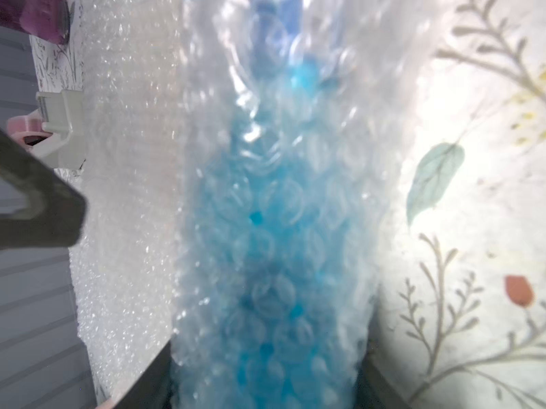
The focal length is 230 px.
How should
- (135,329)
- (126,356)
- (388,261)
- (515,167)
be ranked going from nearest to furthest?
(515,167), (388,261), (135,329), (126,356)

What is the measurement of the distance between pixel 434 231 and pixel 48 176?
0.420 ft

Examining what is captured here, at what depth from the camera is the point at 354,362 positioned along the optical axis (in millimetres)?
73

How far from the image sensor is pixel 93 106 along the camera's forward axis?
235 mm

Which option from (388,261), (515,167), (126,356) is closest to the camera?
(515,167)

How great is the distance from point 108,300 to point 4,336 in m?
0.27

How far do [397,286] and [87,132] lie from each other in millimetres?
319

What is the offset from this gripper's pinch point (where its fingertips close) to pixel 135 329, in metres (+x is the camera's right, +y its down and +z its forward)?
(-0.144, 0.076, 0.144)

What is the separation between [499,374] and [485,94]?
76 millimetres

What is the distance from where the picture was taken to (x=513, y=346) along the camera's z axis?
0.227 ft

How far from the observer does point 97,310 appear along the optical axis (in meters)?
0.32

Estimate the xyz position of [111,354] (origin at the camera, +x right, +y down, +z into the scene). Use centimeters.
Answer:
(-22.6, 19.7, 30.7)

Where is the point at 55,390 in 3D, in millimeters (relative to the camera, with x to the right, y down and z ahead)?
(-402, 321, 398)

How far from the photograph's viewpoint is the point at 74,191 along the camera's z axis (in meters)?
0.08

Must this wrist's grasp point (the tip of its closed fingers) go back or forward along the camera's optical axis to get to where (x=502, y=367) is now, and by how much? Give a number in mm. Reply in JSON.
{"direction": "back", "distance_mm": 24}

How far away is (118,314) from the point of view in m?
0.27

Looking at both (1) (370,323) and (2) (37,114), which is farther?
(2) (37,114)

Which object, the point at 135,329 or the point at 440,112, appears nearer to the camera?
the point at 440,112

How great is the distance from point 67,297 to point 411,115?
0.60m

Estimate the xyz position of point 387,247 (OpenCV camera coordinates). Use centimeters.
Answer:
(4.1, 1.5, 8.5)

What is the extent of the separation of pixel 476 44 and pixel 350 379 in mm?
95

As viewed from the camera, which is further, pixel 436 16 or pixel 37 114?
pixel 37 114

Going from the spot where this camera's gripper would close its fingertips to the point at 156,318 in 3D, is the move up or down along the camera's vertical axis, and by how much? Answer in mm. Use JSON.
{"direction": "down", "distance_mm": 47}

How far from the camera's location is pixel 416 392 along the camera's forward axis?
0.280 feet

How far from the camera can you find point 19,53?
41.3 centimetres

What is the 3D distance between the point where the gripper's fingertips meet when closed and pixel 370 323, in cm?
4.4

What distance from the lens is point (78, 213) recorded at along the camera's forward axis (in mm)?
79
